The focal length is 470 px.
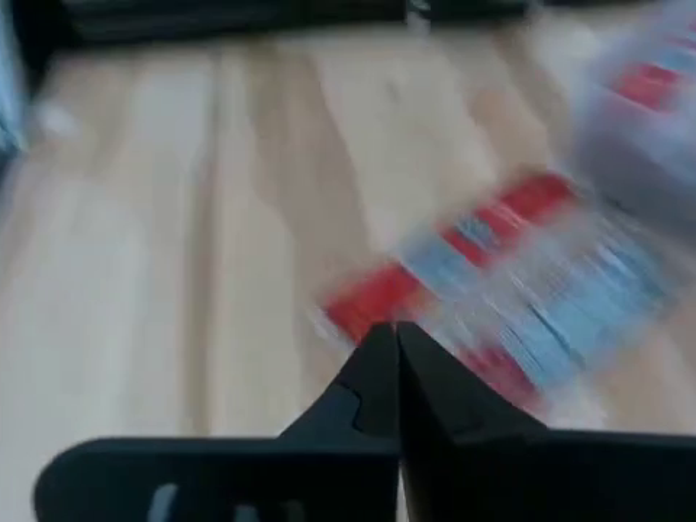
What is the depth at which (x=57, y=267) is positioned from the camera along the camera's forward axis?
274 millimetres

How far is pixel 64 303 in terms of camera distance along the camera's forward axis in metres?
0.26

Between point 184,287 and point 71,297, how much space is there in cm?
6.3

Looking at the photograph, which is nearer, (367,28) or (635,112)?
(635,112)

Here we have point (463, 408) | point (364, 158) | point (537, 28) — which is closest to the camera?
point (463, 408)

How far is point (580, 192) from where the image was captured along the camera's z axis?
0.29 m

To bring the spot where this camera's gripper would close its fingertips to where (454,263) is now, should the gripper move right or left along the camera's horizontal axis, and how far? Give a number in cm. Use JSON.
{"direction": "right", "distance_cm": 4.9}

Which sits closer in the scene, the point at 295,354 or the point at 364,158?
the point at 295,354

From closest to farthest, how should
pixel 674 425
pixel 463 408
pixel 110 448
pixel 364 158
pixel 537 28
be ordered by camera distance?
pixel 110 448
pixel 463 408
pixel 674 425
pixel 364 158
pixel 537 28

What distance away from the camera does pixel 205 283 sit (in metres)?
0.26

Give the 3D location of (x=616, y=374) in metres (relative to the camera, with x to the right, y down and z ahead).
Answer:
(0.127, 0.054, 0.223)

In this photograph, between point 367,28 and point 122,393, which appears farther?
point 367,28

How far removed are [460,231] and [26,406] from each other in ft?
0.79

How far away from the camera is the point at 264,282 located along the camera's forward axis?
26.2 cm

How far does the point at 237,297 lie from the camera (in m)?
0.26

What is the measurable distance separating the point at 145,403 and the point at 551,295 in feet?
0.69

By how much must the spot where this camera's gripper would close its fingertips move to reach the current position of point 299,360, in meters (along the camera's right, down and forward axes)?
(-0.034, 0.029, 0.124)

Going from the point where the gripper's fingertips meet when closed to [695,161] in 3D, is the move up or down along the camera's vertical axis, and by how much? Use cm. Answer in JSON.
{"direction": "up", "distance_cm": 7.0}

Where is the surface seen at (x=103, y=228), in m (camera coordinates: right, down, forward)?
(-0.151, -0.020, 0.291)

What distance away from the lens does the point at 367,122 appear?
1.117 feet

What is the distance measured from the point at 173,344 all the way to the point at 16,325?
0.290ft

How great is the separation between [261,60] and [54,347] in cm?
27.6

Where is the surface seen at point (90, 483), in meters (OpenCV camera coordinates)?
(-0.019, 0.017, 0.035)

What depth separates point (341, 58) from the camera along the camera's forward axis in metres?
0.40

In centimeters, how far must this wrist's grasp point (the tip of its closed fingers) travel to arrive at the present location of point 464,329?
13.9

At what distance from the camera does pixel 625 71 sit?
275 millimetres

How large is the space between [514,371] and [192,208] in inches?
8.28
